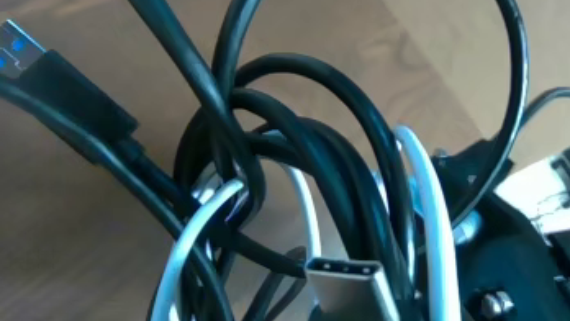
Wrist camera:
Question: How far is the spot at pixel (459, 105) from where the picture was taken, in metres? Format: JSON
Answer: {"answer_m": 0.754}

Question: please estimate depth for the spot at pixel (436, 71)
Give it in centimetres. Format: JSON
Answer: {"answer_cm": 74.9}

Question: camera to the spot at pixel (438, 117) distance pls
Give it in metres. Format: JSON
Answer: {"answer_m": 0.694}

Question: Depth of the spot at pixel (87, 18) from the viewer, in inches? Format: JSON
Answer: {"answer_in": 15.8}

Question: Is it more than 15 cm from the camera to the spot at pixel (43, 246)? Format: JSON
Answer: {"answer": true}

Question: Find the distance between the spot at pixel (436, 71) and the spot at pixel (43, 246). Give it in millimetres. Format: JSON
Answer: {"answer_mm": 579}

